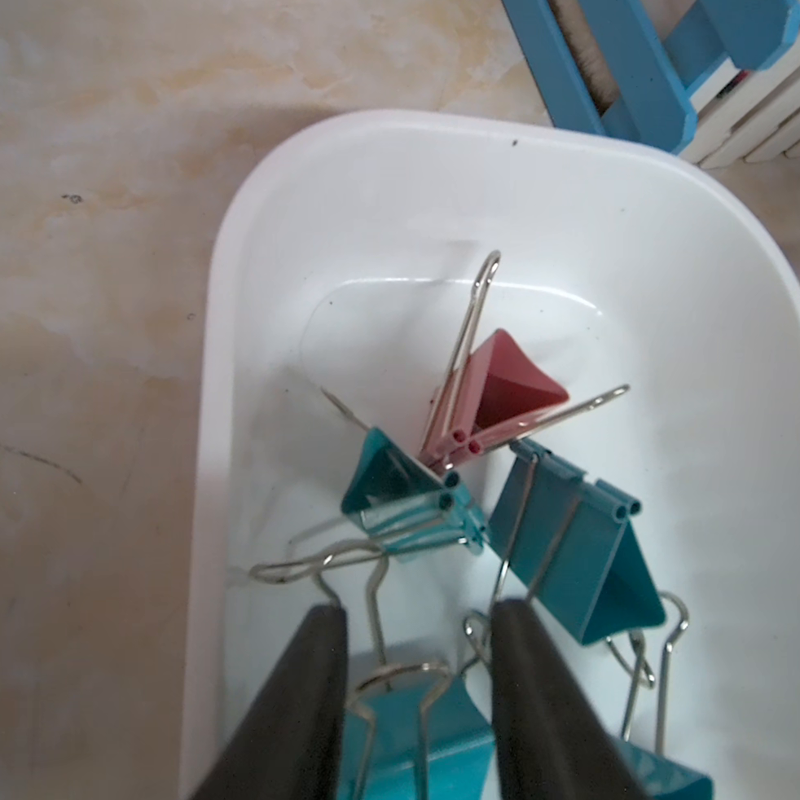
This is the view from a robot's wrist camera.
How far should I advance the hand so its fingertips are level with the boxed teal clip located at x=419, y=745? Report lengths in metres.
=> 0.008m
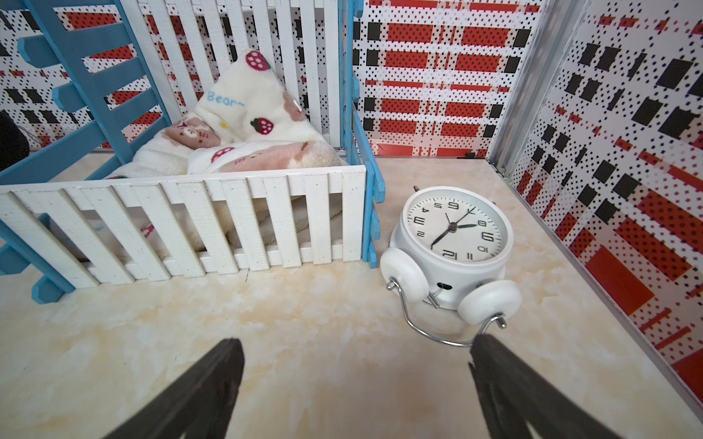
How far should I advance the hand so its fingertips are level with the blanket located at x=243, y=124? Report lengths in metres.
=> 0.334m
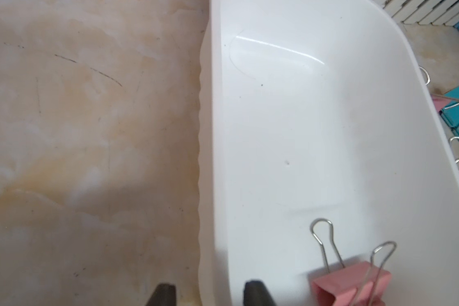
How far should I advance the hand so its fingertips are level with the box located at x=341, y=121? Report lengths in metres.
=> 0.163m
